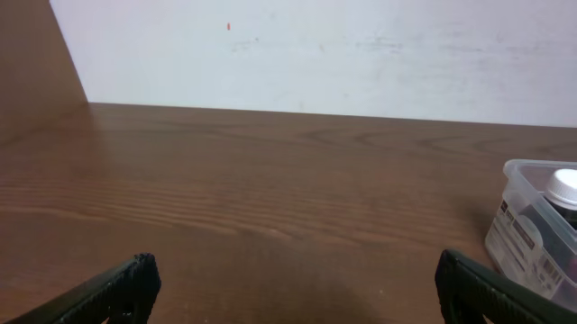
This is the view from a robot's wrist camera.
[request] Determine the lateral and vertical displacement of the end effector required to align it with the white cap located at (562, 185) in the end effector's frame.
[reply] 21.4 cm to the right, then 4.5 cm down
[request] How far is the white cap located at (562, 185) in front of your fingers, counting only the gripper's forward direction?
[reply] 12.6 cm
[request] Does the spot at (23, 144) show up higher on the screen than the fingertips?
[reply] yes
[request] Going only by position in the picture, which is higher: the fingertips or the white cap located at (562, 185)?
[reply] the white cap located at (562, 185)
